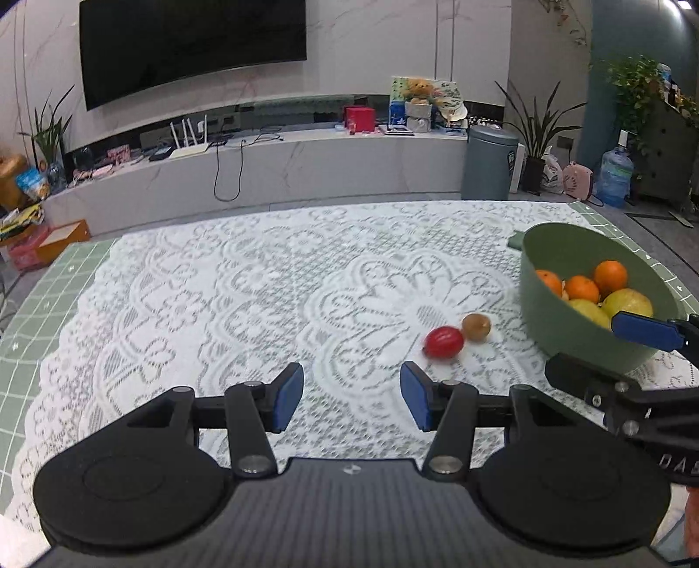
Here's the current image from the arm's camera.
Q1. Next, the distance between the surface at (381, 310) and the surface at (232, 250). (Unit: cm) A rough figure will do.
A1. Somewhere around 23 centimetres.

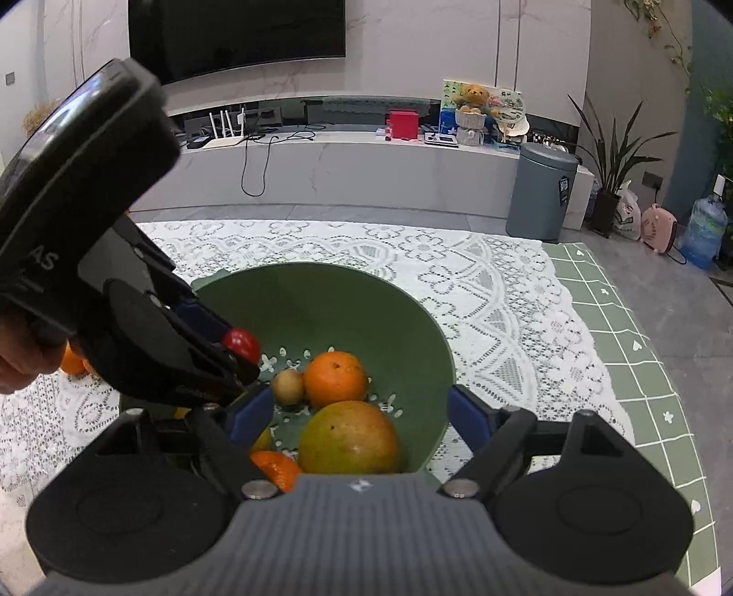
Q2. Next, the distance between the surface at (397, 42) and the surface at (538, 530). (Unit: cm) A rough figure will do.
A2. Somewhere around 175 centimetres.

